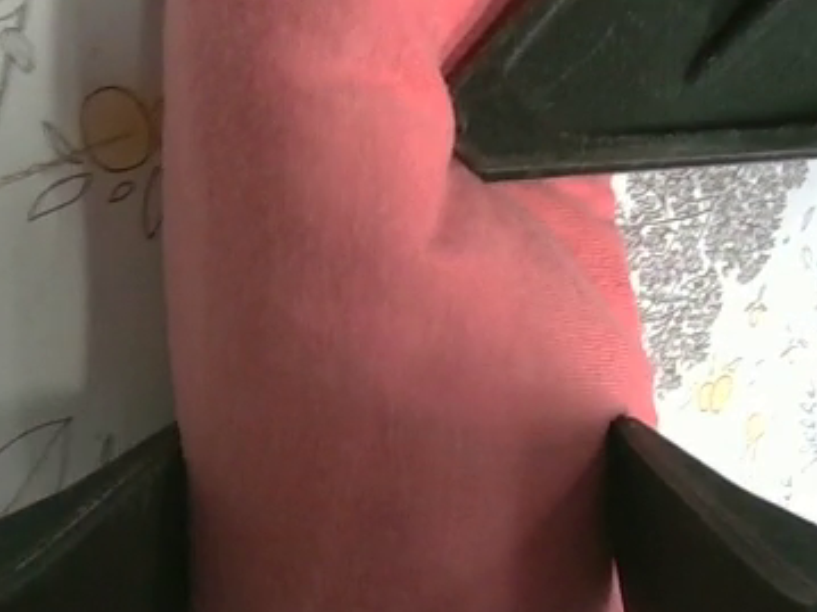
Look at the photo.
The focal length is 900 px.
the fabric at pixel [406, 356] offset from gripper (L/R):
Right 1mm
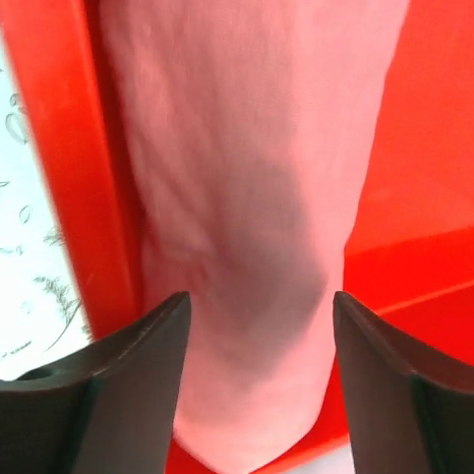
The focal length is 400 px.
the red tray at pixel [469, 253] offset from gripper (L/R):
Right 164mm
